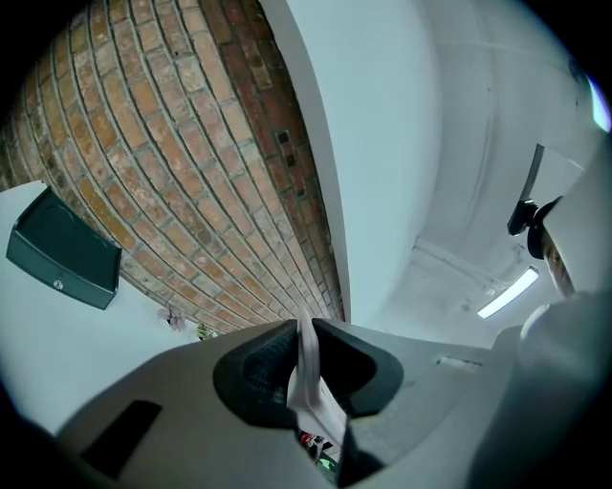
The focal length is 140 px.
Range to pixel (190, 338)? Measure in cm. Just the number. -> 37.2
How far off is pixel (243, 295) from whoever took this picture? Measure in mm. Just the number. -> 584
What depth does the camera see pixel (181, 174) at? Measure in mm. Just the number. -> 283
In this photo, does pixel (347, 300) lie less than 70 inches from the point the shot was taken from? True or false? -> True
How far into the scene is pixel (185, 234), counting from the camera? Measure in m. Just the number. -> 0.353
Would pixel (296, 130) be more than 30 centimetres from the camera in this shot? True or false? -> True
